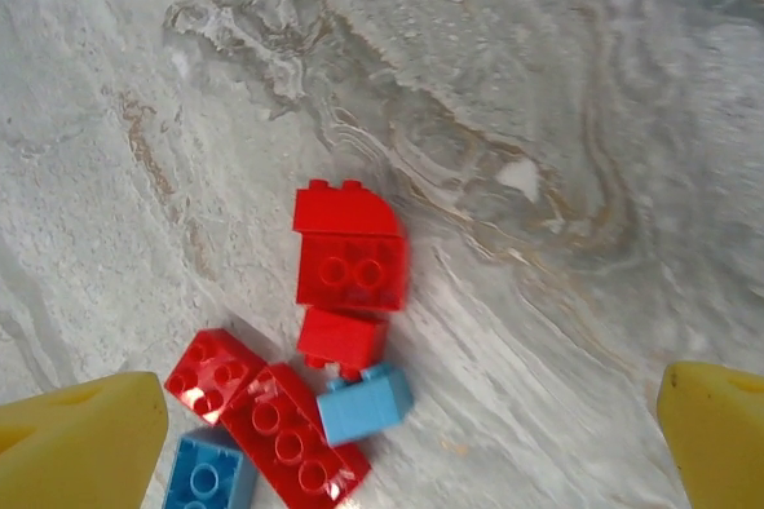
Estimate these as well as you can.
After mirroring the image left-to-right, would the light blue plastic brick @ column 213, row 476 sit to the left or right of the plain light blue lego @ column 357, row 411?
right
If someone pokes the left side of the light blue plastic brick @ column 213, row 476 from the camera's perspective, does it slide closer or farther with respect to the plain light blue lego @ column 357, row 411?
closer
